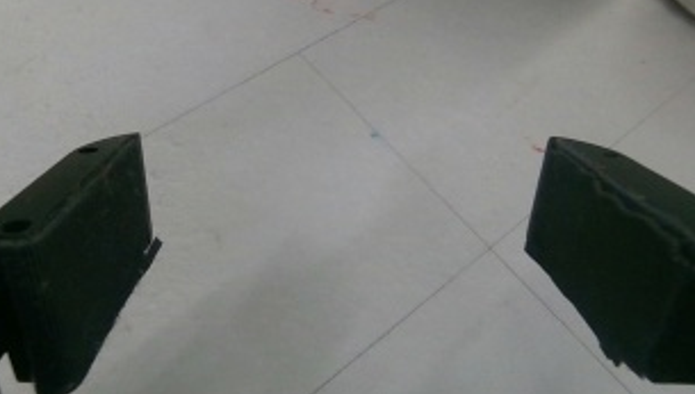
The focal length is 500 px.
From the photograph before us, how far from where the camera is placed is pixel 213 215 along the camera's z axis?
0.465 ft

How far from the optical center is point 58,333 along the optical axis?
6.7cm

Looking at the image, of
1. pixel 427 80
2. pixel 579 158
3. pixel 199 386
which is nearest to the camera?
pixel 579 158

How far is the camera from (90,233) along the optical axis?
74 mm

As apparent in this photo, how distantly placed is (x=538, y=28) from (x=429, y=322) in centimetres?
12.4

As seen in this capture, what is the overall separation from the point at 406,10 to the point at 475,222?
89 mm

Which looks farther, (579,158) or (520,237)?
(520,237)

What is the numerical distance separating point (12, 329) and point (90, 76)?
11.9 cm

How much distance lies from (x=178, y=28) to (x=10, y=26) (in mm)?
59

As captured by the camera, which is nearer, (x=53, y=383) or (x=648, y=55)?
(x=53, y=383)

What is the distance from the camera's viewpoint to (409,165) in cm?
15.8

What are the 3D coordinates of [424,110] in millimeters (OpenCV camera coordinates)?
(25, -29, 169)

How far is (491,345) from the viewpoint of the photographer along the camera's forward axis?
133 millimetres

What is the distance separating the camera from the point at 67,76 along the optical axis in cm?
16.0

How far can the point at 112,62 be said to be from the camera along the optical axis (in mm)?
165

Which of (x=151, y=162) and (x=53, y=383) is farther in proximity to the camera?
(x=151, y=162)

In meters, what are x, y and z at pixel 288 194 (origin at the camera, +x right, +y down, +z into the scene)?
(-0.018, -0.001, 0.148)

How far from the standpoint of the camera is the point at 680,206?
0.242 feet

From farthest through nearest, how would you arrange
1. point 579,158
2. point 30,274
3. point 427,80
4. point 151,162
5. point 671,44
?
point 671,44, point 427,80, point 151,162, point 579,158, point 30,274

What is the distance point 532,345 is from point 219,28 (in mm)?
145

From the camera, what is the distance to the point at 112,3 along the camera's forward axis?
0.178m

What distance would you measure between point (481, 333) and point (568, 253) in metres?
0.051

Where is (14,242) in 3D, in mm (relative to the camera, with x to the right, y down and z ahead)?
(-44, 6, 61)
